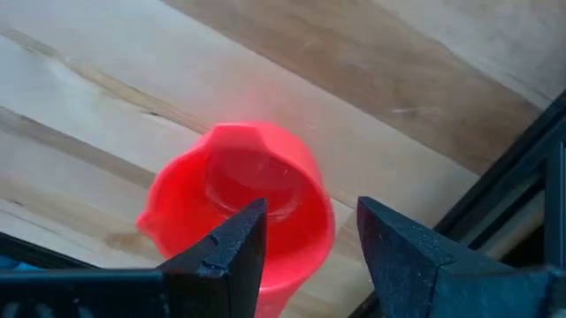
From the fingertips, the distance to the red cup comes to 6 centimetres.
